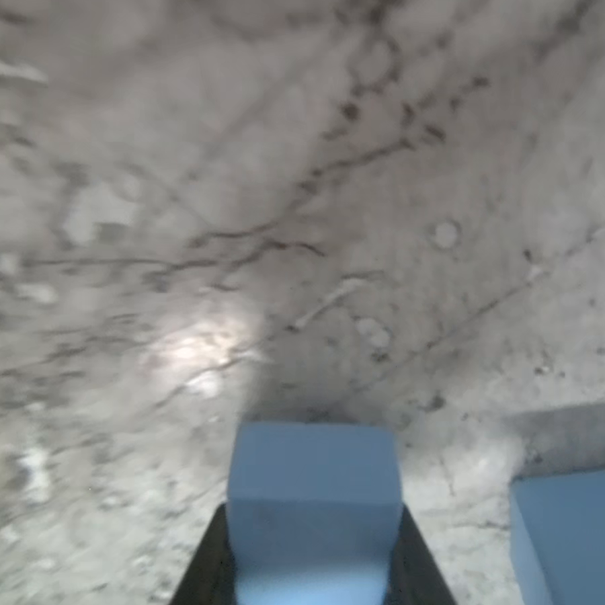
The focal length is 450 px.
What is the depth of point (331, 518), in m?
0.07
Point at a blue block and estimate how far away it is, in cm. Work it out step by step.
Location: (316, 503)
Opposite edges: (232, 550), (389, 557)
Span in pixels = sqrt((389 - 232)^2 + (557 - 550)^2) = 157 px
Actual span: about 2.7 cm
Depth = focal length * actual span / span in pixels = 450 * 2.7 / 157 = 7.7 cm
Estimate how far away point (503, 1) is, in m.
0.06
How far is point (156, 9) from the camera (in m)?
0.07
